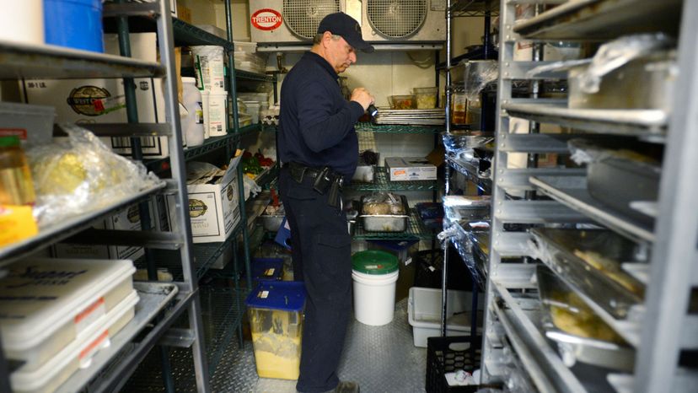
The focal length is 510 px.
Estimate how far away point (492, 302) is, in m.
1.651
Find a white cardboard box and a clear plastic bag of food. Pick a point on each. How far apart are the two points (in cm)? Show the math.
White cardboard box: at (108, 97), depth ≈ 163.0 cm
Clear plastic bag of food: at (81, 176), depth ≈ 118.0 cm
Difference across the image ≈ 31.1 cm
Depth difference = 163.0 − 118.0 = 45.0 cm
Straight-line distance = √(difference across the image² + depth difference²) = √(31.1² + 45.0²) = 54.7 cm
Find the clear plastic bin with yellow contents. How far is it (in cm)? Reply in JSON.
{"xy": [276, 327], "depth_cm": 237.1}
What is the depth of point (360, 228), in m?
3.006
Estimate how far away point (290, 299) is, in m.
2.326
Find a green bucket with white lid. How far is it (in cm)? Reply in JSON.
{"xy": [374, 286], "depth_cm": 278.3}
